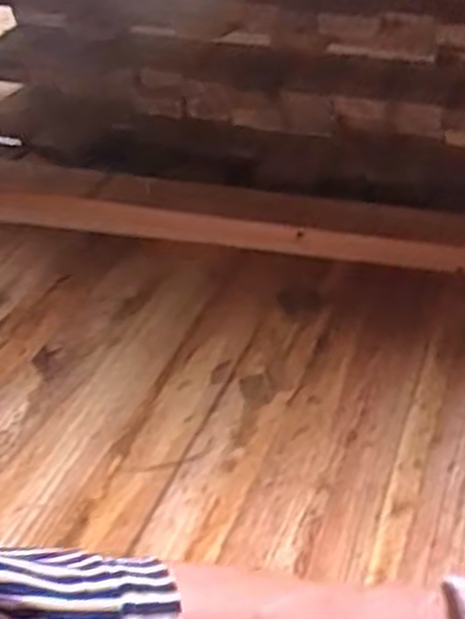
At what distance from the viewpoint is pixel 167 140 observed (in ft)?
2.663

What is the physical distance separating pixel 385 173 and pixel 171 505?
0.396 metres

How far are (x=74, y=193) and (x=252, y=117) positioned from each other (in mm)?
186

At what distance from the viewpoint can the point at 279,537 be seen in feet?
1.539

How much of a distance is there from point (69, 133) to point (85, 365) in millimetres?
386

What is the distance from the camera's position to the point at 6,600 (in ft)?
1.024

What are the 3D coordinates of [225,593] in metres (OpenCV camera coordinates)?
(-0.003, 0.128, 0.359)

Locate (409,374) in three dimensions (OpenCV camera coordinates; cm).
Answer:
(13.0, 4.8, 56.4)

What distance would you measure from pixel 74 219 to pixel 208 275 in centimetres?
16.3

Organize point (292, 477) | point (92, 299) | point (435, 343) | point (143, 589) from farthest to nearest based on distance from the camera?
point (92, 299) → point (435, 343) → point (292, 477) → point (143, 589)

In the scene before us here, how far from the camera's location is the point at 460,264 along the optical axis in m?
0.637

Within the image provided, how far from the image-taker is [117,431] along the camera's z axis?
0.553 meters

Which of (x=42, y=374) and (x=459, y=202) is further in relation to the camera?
(x=459, y=202)

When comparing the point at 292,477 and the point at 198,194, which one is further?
the point at 198,194

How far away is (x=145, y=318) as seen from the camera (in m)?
0.642

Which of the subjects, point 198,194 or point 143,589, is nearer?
point 143,589

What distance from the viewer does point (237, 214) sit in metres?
0.689

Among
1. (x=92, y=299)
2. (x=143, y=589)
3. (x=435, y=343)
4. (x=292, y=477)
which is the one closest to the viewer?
(x=143, y=589)

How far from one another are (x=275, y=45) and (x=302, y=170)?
0.127m

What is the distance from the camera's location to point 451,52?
0.618m

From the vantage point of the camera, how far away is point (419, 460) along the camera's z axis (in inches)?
19.84

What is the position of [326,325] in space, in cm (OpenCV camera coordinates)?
(7.5, 1.3, 61.6)

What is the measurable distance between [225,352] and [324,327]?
0.081 meters
